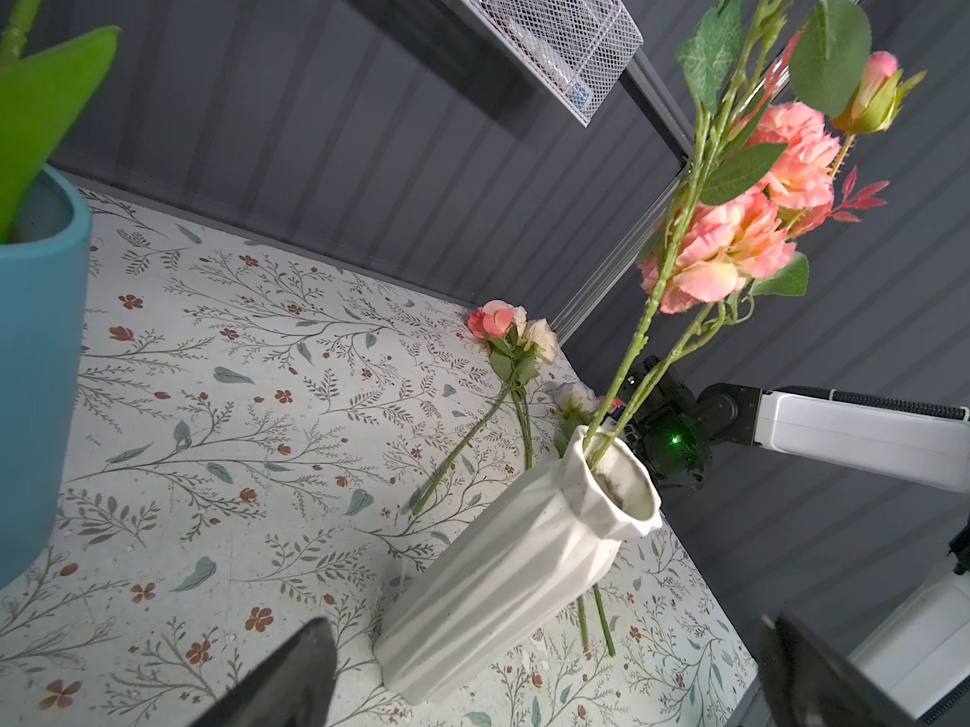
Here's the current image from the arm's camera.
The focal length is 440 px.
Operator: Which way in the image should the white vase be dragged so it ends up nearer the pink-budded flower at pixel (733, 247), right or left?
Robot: right
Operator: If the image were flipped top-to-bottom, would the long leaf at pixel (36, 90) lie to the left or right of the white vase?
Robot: left
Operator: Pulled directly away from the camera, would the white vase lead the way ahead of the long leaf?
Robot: yes
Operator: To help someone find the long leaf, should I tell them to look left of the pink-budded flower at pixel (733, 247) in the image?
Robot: yes
